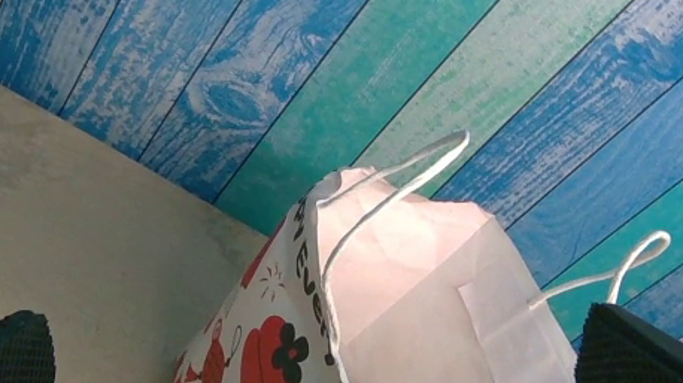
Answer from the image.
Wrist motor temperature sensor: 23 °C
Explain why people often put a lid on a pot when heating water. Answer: A lid traps heat and steam, so the water boils faster and uses less energy.
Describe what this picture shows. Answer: An open paper bag with white rope handles and a red and black printed design sits on a pale surface in front of blue and green wood-look planks, with dark gripper tips at the lower corners.
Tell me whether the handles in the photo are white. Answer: Yes, they're white.
The paper bag at (428, 377): nearer than 17 centimetres to the end effector's fingertips? True or false? Answer: false
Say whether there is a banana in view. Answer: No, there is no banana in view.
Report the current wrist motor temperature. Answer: The wrist motor temperature is 23 °C.
